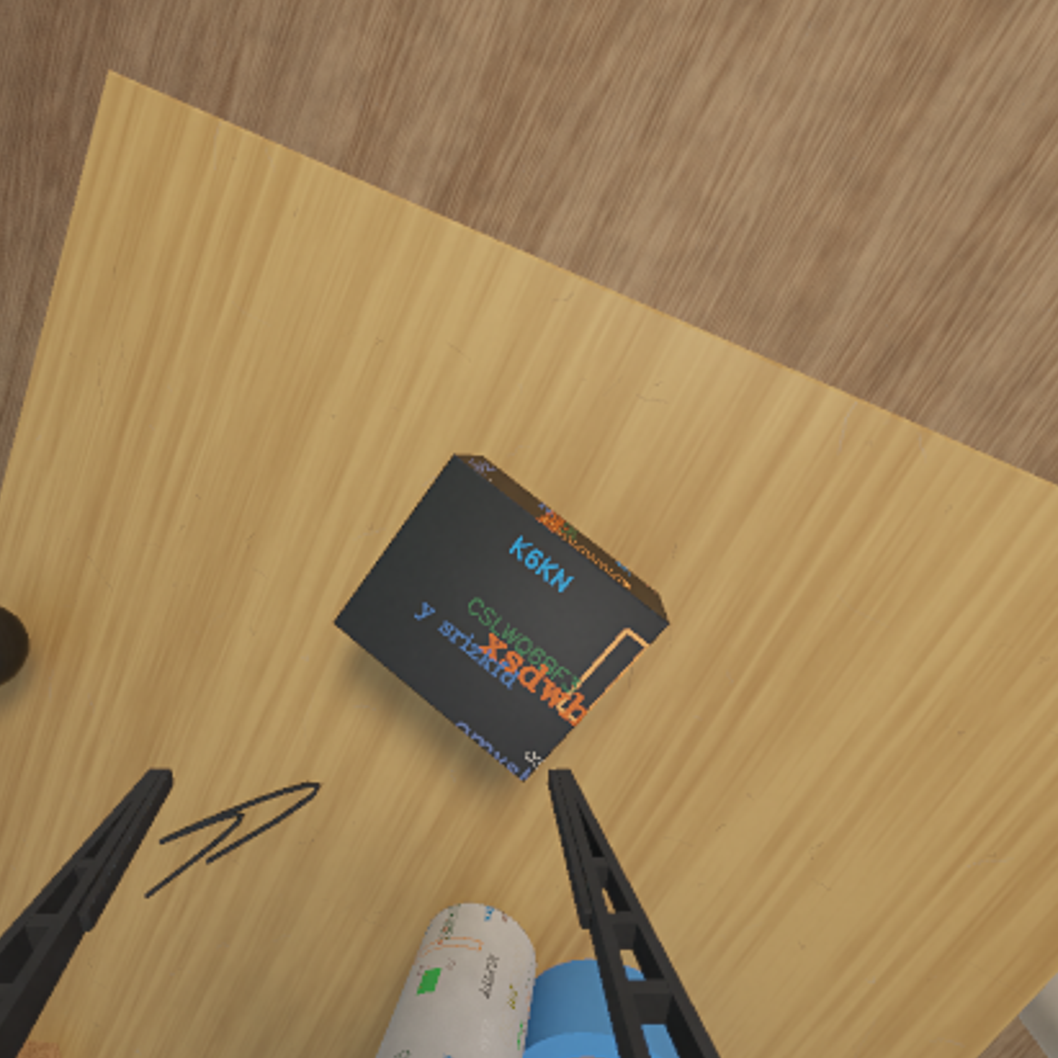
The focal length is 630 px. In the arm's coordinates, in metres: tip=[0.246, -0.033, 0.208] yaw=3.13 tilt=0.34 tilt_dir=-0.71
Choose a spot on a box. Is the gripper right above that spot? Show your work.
Box: pixel (500, 613)
Going straight down, the gripper lands at: (475, 635)
Gap right in the image ~ 0.011 m
Gap up in the image ~ 0.010 m
Image right, in the arm's axes = (cos(yaw), sin(yaw)) = (cos(3.13), sin(3.13)) = (-1.000, 0.012)
Image up, in the arm's axes = (-sin(yaw), cos(yaw)) = (-0.012, -1.000)
Move = gap right * image right + gap up * image up = 0.011 * (-1.000, 0.012) + 0.010 * (-0.012, -1.000) = (-0.011, -0.010) m
Target = tip + move = (0.246, -0.033) + (-0.011, -0.010) = (0.235, -0.043) m
Distance to move = sqrt((-0.011)**2 + (-0.010)**2) = 0.015 m
Lined up (within 0.02 m)? 0.015 < 0.02, so yes
